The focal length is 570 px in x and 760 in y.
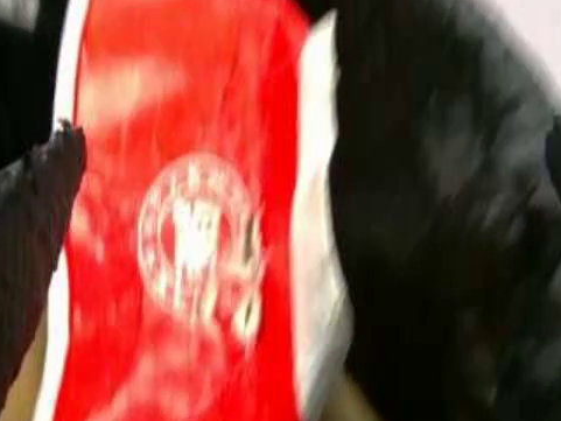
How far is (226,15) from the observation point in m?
0.201

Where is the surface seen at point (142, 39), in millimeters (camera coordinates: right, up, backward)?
(-50, 47, -203)

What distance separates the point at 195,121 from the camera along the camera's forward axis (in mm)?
198

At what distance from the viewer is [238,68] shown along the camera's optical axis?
0.198 metres

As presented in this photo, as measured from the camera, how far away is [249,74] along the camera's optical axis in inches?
7.77

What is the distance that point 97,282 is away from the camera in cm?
19.0

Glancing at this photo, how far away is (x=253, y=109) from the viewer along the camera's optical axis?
0.642ft

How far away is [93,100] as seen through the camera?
20.2cm

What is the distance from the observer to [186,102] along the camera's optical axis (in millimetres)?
199

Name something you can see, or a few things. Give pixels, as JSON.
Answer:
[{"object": "packet", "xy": [179, 219]}]
